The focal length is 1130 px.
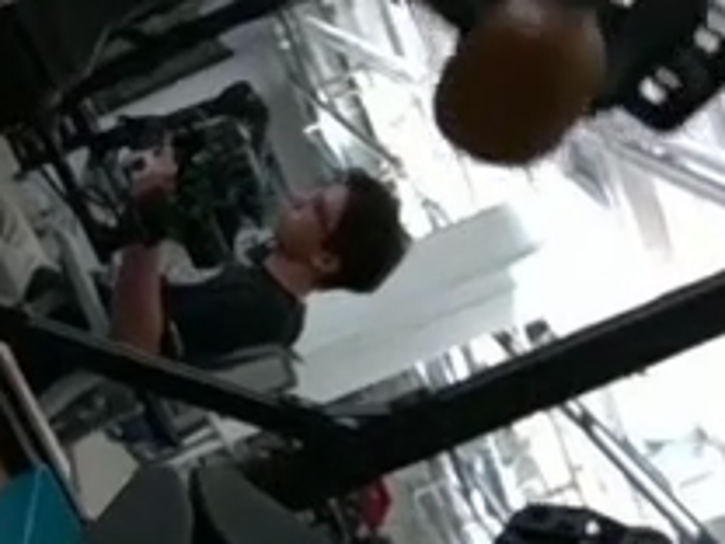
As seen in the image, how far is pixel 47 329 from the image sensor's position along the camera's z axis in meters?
0.791

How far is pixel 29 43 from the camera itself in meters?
0.719

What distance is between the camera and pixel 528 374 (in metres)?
0.839

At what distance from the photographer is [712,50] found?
507mm

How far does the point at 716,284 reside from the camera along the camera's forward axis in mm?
829

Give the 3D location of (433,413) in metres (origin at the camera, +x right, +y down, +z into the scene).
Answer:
(0.047, 0.103, 0.846)

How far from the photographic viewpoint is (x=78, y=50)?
0.728 meters

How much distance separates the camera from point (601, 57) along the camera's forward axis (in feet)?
1.646

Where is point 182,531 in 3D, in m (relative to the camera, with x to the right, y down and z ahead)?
(-0.014, 0.021, 0.088)

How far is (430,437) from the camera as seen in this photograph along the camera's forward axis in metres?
0.846

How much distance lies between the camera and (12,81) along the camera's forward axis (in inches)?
28.59
